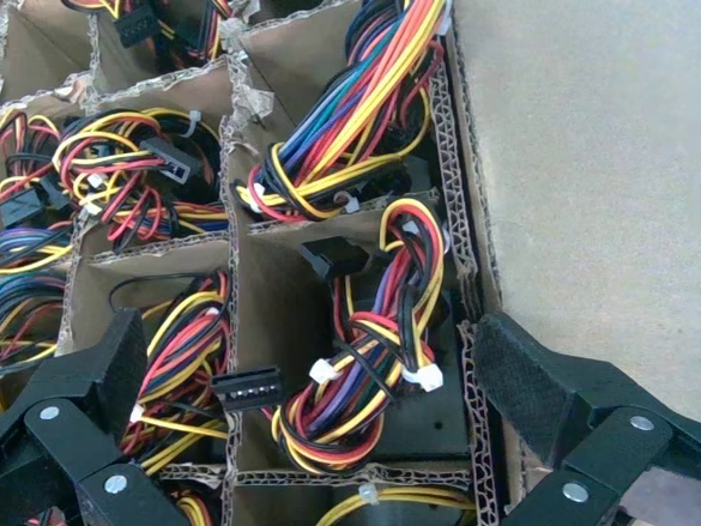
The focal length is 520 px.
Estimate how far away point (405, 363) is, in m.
0.11
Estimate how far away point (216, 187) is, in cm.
25.0
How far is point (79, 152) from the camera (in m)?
0.21
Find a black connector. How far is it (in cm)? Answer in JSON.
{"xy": [248, 388], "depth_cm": 16.6}
